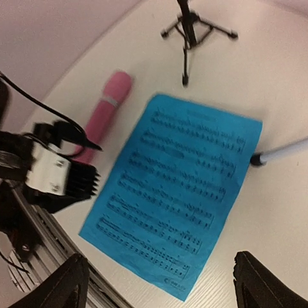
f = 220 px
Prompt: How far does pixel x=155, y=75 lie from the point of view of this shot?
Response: 42.8 cm, roughly.

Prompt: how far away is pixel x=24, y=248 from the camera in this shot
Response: It's about 36.3 cm away.

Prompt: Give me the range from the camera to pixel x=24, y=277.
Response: Close to 34.9 cm.

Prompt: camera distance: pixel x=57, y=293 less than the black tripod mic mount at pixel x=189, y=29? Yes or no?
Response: Yes

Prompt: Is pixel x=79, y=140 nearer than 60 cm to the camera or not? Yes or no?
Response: Yes

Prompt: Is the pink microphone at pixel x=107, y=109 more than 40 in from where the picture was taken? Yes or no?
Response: No

